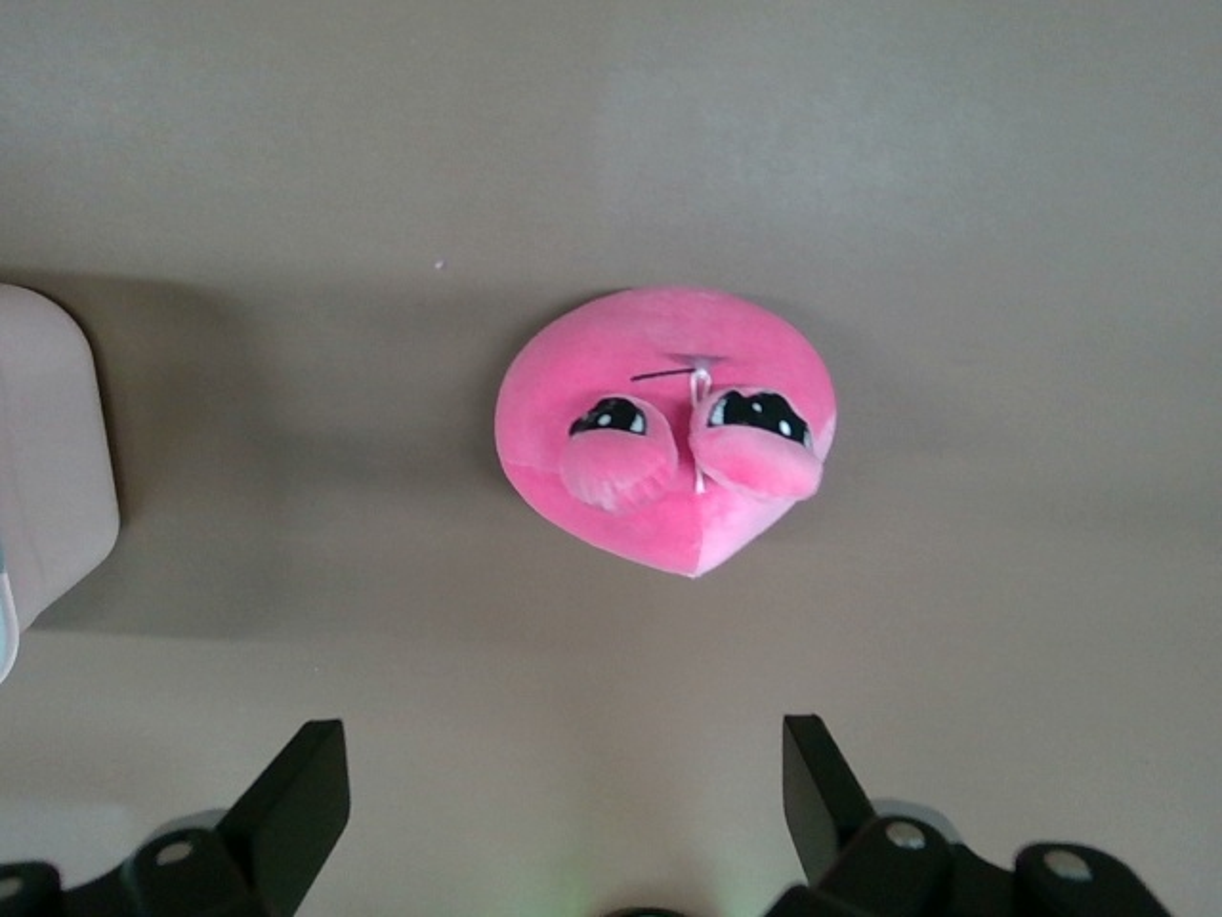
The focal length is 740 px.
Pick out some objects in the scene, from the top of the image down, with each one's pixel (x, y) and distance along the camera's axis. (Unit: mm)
1. pink plush toy: [669, 430], 322 mm
2. white plastic container: [58, 501], 426 mm

